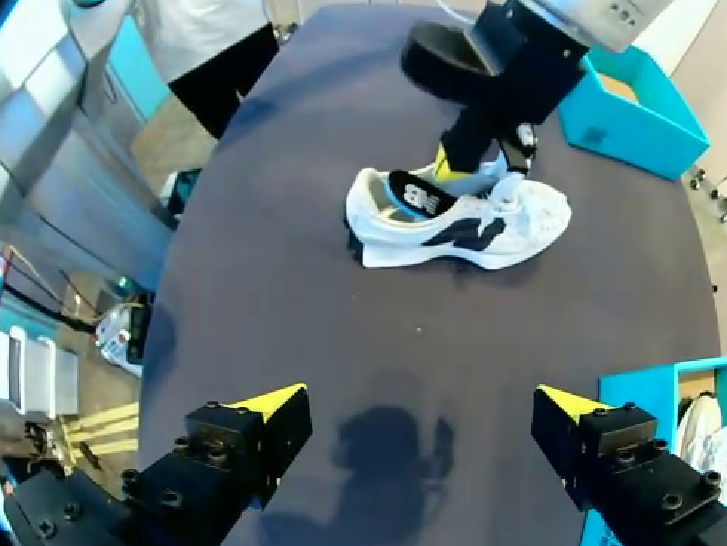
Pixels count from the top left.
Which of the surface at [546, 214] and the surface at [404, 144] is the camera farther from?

The surface at [404, 144] is more distant.

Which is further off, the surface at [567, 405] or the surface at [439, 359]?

the surface at [439, 359]

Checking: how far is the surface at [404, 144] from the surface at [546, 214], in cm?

roughly 24.4 centimetres

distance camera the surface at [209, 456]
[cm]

Roughly 6.5 centimetres.

